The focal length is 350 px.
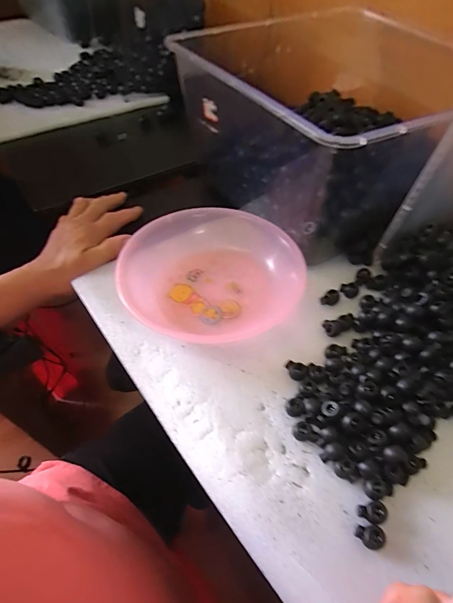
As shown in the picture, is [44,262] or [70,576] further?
[44,262]

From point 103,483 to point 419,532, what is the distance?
0.360 metres

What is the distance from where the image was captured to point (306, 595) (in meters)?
0.209

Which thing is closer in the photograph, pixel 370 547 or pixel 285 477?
pixel 370 547

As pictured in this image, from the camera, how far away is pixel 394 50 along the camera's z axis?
23.68 inches

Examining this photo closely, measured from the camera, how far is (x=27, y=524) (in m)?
0.193

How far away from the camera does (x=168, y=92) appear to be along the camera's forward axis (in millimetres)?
728

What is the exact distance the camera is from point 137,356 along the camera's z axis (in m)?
0.361

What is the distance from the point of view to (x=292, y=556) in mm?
226

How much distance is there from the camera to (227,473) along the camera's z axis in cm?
27.0

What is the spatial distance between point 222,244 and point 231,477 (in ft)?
0.915

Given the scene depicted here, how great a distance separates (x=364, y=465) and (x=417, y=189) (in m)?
0.281

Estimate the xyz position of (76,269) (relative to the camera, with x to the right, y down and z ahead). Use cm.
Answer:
(-17.3, -3.0, 42.8)

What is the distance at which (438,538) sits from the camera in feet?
0.766

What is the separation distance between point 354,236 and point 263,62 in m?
0.290

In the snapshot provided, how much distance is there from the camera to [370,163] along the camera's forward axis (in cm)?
42.8

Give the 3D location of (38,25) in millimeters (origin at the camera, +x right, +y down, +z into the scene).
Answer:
(-432, -607, 990)

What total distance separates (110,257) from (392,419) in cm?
35.2

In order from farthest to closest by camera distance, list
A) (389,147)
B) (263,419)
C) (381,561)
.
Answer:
(389,147), (263,419), (381,561)

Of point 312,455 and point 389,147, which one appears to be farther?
point 389,147

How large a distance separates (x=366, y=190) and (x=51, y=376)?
36.66 inches

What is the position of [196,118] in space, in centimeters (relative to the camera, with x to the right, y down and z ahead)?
(-4.8, -28.7, 67.2)

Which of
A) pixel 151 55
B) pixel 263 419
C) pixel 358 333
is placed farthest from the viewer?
pixel 151 55
